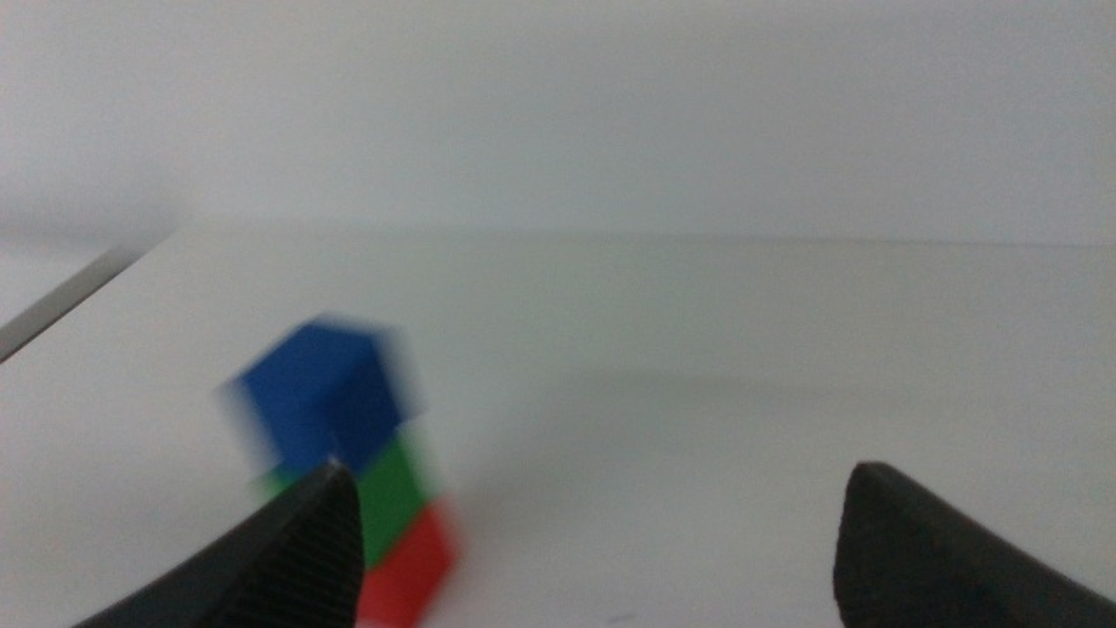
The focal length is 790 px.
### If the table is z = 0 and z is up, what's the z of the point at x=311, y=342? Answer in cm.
Its height is 14.5 cm.

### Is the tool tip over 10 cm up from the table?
Yes

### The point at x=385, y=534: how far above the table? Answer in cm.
It's 5.3 cm up.

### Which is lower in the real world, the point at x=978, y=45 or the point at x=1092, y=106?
The point at x=1092, y=106 is lower.

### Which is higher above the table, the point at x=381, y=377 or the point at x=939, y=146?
The point at x=381, y=377 is higher.

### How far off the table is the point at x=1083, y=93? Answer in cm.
Its height is 10.8 cm.

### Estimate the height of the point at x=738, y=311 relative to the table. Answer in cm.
Its height is 0.0 cm.

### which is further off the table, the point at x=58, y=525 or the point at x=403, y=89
It's the point at x=403, y=89.

